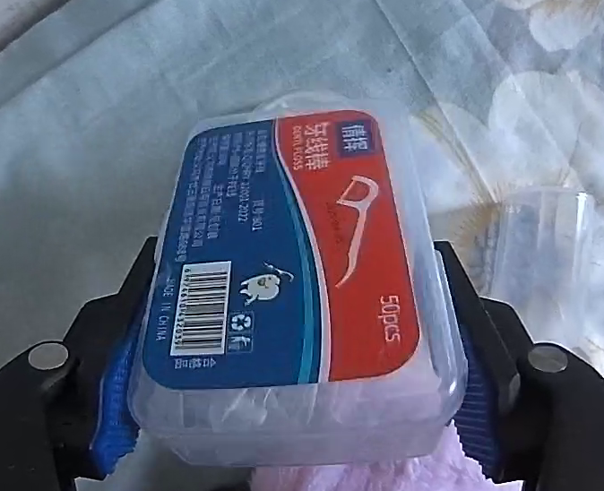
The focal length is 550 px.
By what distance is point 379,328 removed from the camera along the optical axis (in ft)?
0.29

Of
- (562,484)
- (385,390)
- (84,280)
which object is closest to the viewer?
(562,484)

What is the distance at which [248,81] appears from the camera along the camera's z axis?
199 mm

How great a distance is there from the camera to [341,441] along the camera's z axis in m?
0.09

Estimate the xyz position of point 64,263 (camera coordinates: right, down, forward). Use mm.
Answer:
(-85, 9, 186)

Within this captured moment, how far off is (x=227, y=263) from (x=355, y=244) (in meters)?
0.02

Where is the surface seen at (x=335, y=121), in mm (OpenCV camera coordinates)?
(7, -27, 117)

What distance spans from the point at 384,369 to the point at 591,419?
33 mm

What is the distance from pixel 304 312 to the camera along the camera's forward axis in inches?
3.59

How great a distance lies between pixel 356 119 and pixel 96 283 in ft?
0.39

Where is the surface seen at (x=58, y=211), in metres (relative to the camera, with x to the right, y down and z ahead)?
(-0.088, -0.010, 0.187)

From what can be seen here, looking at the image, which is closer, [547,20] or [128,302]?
[128,302]

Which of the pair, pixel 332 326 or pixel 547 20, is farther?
pixel 547 20

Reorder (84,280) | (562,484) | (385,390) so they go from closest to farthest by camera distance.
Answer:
1. (562,484)
2. (385,390)
3. (84,280)

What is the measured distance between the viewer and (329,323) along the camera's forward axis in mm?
89

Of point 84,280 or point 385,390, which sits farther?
point 84,280

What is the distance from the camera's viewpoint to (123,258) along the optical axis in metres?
0.19

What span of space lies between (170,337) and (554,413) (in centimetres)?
6.2

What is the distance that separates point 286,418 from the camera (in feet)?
0.28

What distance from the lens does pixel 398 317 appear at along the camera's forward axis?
0.09 metres

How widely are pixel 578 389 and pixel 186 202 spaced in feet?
0.26

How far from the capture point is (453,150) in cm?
20.9

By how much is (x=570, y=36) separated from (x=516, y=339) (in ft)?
0.64
